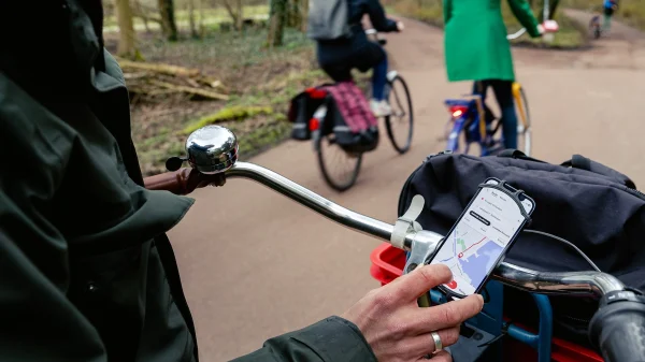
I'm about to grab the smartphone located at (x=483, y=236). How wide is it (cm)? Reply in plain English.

6.0 cm

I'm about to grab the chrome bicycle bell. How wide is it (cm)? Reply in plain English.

6.3 cm

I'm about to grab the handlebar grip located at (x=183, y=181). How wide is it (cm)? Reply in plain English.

3.1 cm

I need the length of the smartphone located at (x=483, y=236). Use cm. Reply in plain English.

Maybe 13.1 cm.

